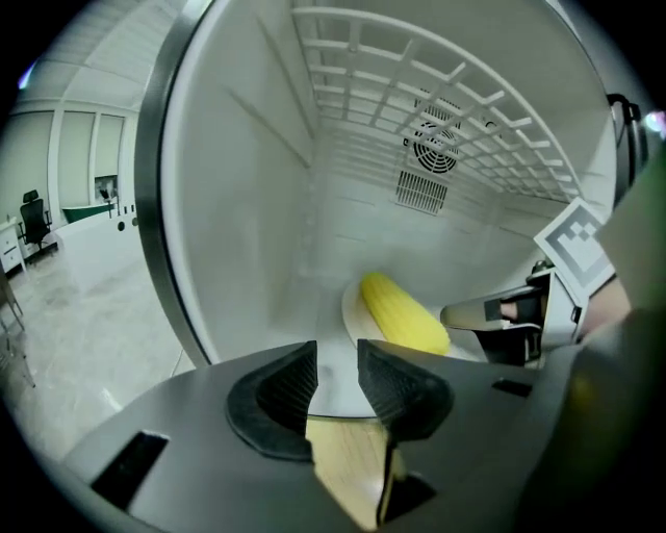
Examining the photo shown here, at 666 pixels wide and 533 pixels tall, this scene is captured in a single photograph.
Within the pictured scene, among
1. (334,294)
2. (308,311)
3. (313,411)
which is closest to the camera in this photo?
(313,411)

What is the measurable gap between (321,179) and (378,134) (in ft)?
0.357

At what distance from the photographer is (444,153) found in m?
0.179

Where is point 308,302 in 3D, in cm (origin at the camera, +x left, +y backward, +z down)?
(3.4, -20.9, 5.0)

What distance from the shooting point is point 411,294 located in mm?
283

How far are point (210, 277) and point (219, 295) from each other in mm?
12

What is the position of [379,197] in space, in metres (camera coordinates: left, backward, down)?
(-0.071, -0.230, -0.107)

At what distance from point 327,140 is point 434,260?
0.272 meters

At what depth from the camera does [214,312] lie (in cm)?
6.6

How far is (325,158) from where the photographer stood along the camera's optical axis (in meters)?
0.204

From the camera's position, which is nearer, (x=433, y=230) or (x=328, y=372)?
(x=328, y=372)

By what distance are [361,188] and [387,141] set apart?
8.4 cm

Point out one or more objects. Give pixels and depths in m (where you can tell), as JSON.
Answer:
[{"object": "yellow corn cob", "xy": [401, 313]}, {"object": "round fan vent", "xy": [436, 160], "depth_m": 0.193}, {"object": "white wire shelf", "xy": [416, 94]}, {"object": "round plate", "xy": [349, 311], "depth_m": 0.206}]

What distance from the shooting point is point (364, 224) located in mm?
247

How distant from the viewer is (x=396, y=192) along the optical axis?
0.225 metres

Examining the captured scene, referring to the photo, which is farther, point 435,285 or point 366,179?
point 435,285

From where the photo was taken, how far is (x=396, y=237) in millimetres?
254

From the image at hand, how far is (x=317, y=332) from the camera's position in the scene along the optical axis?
6.70 inches
